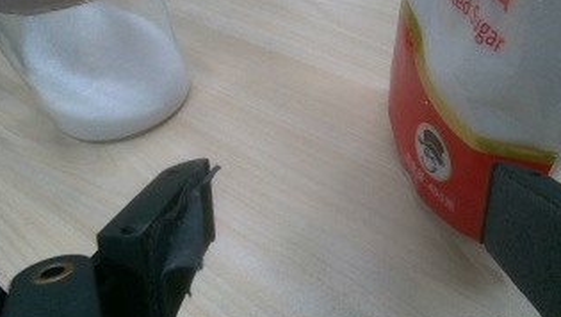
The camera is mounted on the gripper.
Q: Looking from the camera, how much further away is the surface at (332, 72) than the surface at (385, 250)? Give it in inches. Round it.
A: 3 in
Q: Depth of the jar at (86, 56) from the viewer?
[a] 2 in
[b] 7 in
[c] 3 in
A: b
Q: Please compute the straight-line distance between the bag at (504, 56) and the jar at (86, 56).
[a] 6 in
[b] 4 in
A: a
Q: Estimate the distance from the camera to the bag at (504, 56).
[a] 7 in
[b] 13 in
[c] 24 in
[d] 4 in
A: d
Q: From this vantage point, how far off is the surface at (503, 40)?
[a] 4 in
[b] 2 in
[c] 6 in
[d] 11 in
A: a
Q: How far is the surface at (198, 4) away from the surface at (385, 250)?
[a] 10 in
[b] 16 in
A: a
